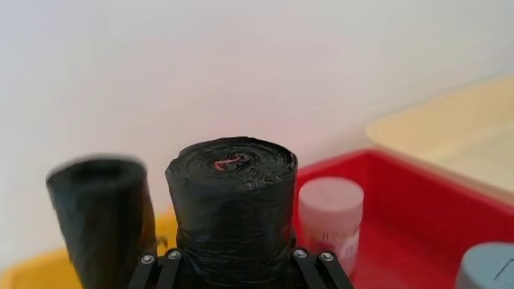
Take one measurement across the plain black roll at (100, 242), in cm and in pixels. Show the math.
Physical size ≈ 4.4 cm
Opposite edges: (68, 253), (154, 225)
Size in the image = √((154 - 68)² + (253 - 225)²) = 90 px
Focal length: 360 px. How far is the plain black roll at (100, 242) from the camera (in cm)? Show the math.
Distance from the camera = focal length · physical size / size in the image = 360 · 4.4 / 90 = 17.6 cm
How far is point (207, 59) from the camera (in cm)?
34.4
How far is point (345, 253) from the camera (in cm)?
27.6
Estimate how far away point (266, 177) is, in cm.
12.5
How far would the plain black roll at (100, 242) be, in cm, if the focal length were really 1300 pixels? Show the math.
Distance from the camera = focal length · physical size / size in the image = 1300 · 4.4 / 90 = 63.6 cm
